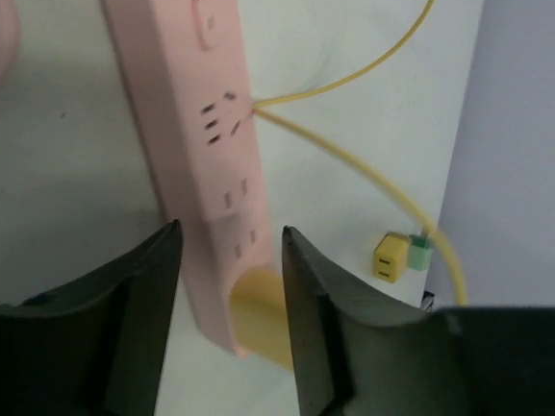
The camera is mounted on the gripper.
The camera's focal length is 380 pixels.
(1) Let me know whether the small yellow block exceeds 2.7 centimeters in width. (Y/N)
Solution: Y
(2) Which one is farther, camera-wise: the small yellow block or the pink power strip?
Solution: small yellow block
